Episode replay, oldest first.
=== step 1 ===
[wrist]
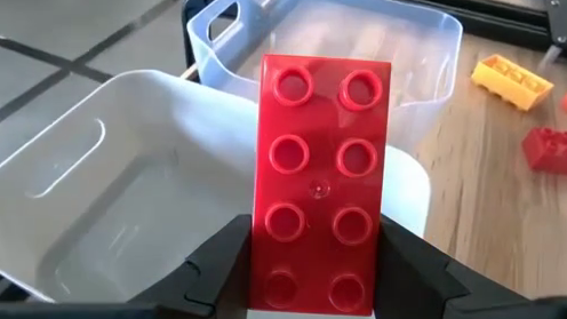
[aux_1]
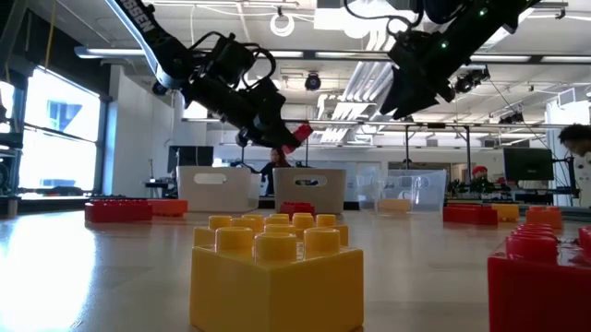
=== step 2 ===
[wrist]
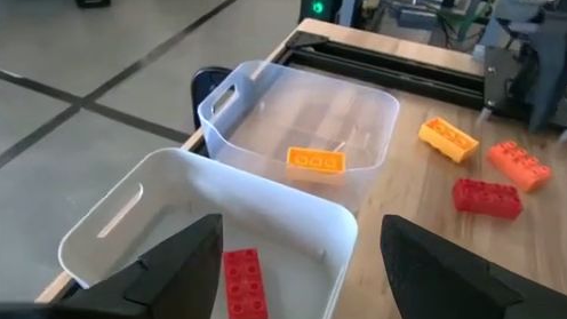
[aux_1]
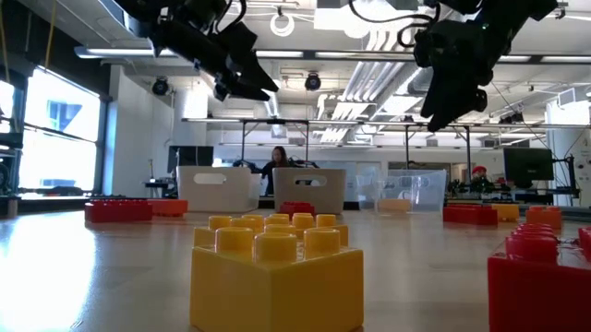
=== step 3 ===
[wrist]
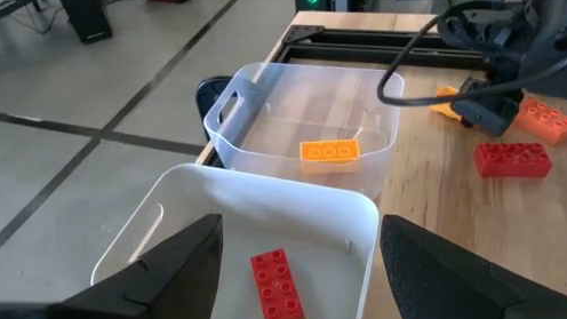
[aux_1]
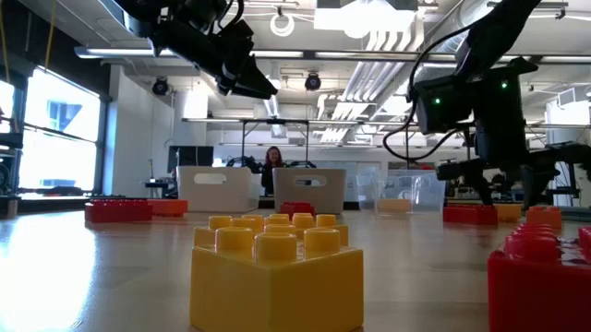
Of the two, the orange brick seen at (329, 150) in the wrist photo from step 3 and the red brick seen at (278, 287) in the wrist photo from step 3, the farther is the orange brick.
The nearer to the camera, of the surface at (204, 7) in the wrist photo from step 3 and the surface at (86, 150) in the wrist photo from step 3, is the surface at (86, 150) in the wrist photo from step 3.
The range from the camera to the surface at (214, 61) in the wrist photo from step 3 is 241.4 centimeters.
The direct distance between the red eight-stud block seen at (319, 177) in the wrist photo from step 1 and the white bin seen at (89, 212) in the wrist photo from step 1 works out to 19.5 centimeters.
